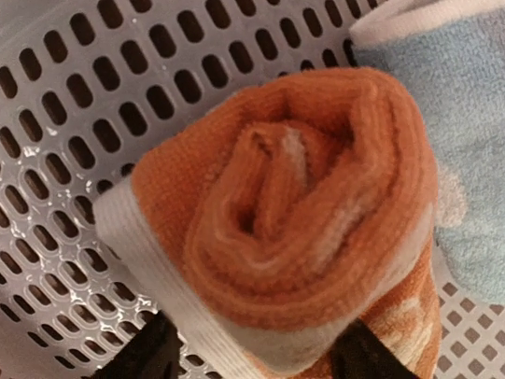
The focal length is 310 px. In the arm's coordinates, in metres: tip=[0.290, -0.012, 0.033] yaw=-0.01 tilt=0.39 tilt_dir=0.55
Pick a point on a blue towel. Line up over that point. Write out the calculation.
Blue towel: pixel (458, 35)
Spot straight below the gripper: (235, 291)
Error right in the image ≈ 0.053 m
Error up in the image ≈ 0.092 m
Image right, in the arm's axes = (cos(yaw), sin(yaw)) = (cos(-0.01), sin(-0.01)) = (1.000, -0.010)
Image up, in the arm's axes = (-sin(yaw), cos(yaw)) = (0.010, 1.000)
Move = error right * image right + error up * image up = 0.053 * (1.000, -0.010) + 0.092 * (0.010, 1.000) = (0.054, 0.091) m
Goal = tip + move = (0.290, -0.012) + (0.054, 0.091) = (0.344, 0.079) m
Length of the move = sqrt(0.054^2 + 0.091^2) = 0.106 m
Lined up to begin with (within 0.02 m)? 0.106 >= 0.02, so no
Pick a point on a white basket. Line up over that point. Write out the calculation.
White basket: pixel (92, 42)
Spot straight below the gripper: (235, 291)
Error right in the image ≈ -0.043 m
Error up in the image ≈ 0.089 m
Image right, in the arm's axes = (cos(yaw), sin(yaw)) = (cos(-0.01), sin(-0.01)) = (1.000, -0.010)
Image up, in the arm's axes = (-sin(yaw), cos(yaw)) = (0.010, 1.000)
Move = error right * image right + error up * image up = -0.043 * (1.000, -0.010) + 0.089 * (0.010, 1.000) = (-0.042, 0.089) m
Goal = tip + move = (0.290, -0.012) + (-0.042, 0.089) = (0.248, 0.077) m
Length of the move = sqrt((-0.042)^2 + 0.089^2) = 0.098 m
Lined up to begin with (within 0.02 m)? 0.098 >= 0.02, so no
